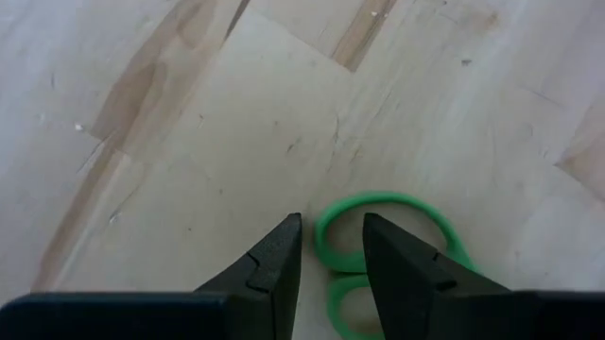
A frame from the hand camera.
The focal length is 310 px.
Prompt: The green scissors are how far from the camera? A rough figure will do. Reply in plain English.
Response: Maybe 109 mm.

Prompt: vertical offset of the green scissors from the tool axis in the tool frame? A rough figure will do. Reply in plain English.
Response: I'd say 12 mm down.

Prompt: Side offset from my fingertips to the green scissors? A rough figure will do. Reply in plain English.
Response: Just about 5 mm right.

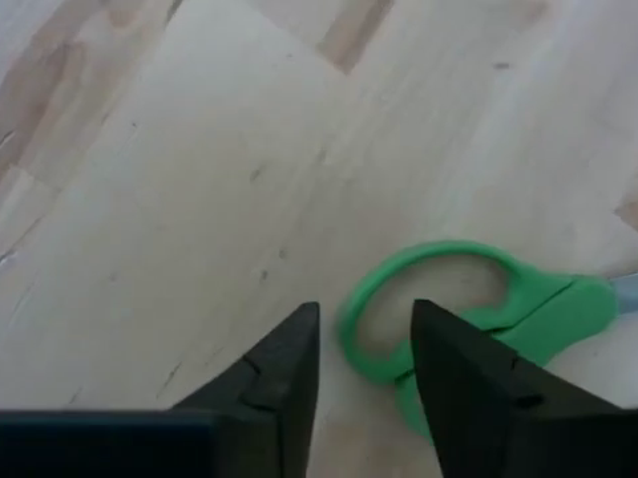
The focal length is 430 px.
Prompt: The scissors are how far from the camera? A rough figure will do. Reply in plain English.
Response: Maybe 118 mm.

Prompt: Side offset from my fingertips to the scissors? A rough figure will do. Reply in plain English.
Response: Just about 53 mm right.

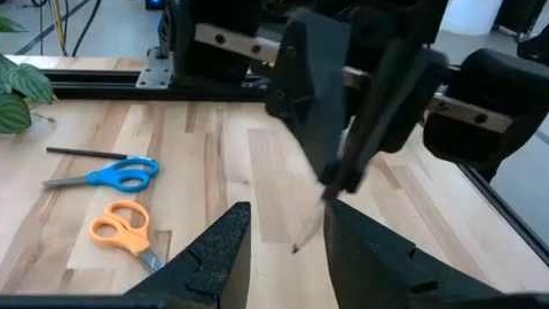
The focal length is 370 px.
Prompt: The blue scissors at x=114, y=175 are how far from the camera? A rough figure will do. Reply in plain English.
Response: Maybe 418 mm.

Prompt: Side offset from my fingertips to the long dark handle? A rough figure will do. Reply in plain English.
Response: Just about 215 mm left.

